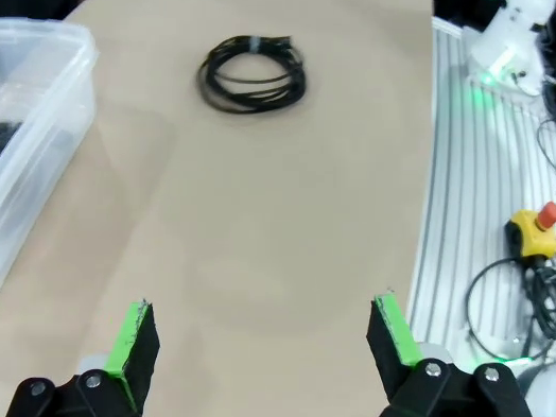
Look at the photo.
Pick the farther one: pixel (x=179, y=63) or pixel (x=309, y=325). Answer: Pixel (x=179, y=63).
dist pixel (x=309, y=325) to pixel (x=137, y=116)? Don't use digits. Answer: Three hundred eight millimetres.
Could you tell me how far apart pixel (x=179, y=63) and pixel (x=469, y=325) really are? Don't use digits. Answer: Five hundred sixty-three millimetres.
